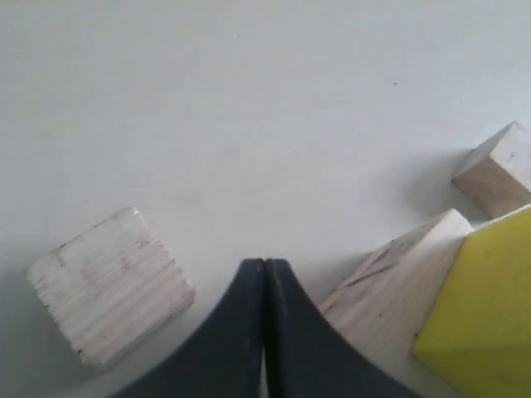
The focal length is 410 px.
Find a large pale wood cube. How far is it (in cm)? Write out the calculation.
Position in the image: (109, 286)
Endpoints: (76, 237), (146, 336)
Size in the image = √((146 - 76)² + (336 - 237)²) = 121 px
Real size ≈ 5.0 cm
Distance = focal length × real size / size in the image = 410 × 5.0 / 121 = 16.9 cm
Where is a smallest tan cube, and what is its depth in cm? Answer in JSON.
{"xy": [493, 177], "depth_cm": 25.9}
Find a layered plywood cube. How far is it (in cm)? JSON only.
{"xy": [378, 307], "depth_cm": 15.7}
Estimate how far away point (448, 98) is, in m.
0.316
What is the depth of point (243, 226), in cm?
24.1
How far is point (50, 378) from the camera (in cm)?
19.2
